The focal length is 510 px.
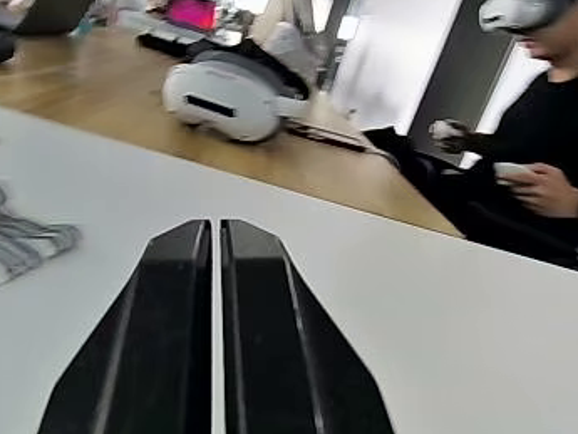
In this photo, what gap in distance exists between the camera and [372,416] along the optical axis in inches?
2.40

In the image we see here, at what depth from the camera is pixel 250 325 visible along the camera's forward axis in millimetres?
65

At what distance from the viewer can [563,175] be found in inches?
45.36

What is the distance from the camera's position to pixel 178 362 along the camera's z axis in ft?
0.20

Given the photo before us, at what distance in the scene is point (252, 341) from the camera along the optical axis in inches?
2.50

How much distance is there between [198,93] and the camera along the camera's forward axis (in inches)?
26.52

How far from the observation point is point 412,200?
0.69 metres

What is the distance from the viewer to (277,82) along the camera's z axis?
72.7 centimetres

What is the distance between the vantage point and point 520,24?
1071 millimetres
